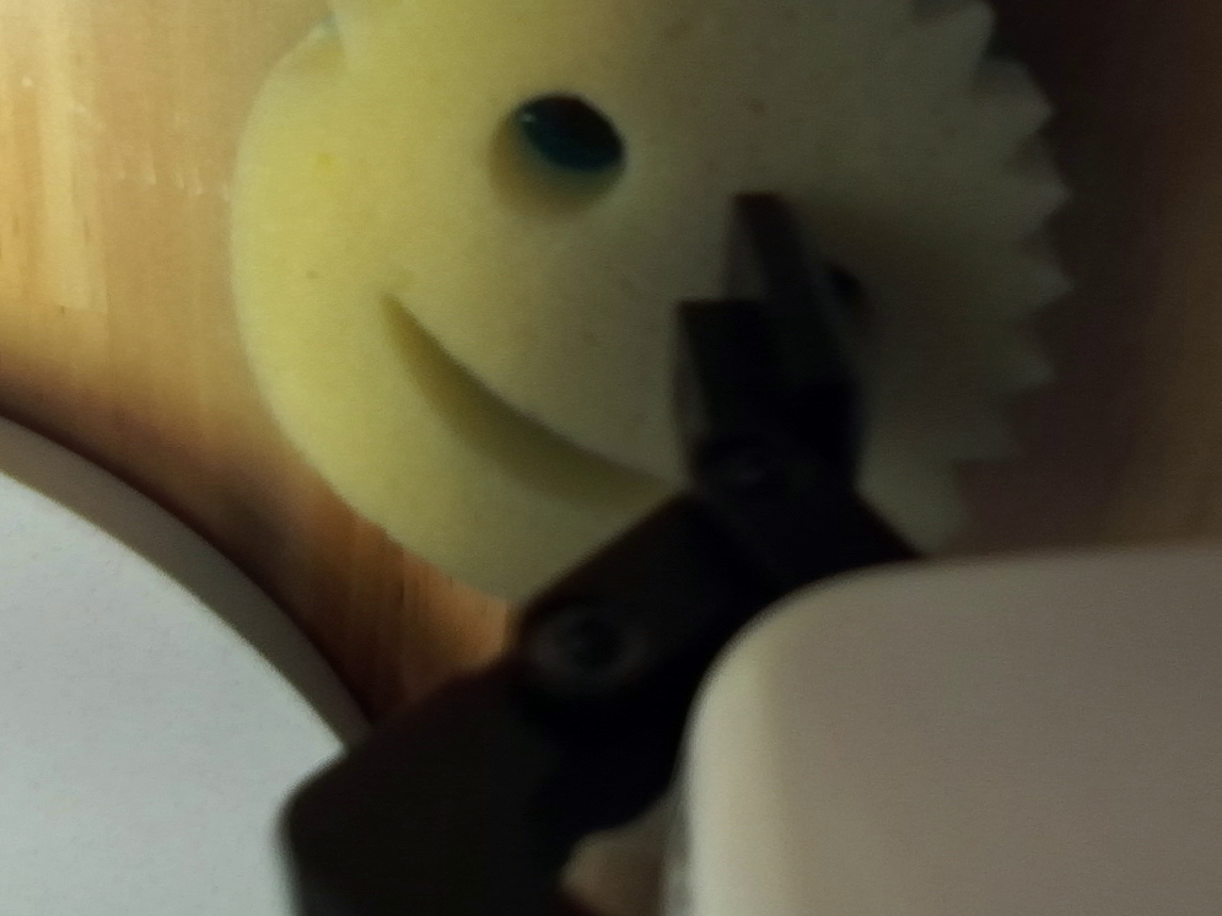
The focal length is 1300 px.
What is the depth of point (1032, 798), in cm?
6.5
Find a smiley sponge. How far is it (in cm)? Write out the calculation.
Location: (624, 46)
Opposite edges: (234, 233), (1036, 131)
Apparent span = sqrt((1036 - 234)^2 + (233 - 131)^2) = 808 px
Physical span: about 9.2 cm
Depth = focal length * physical span / apparent span = 1300 * 9.2 / 808 = 14.8 cm
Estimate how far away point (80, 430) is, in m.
0.223
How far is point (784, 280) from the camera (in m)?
0.129
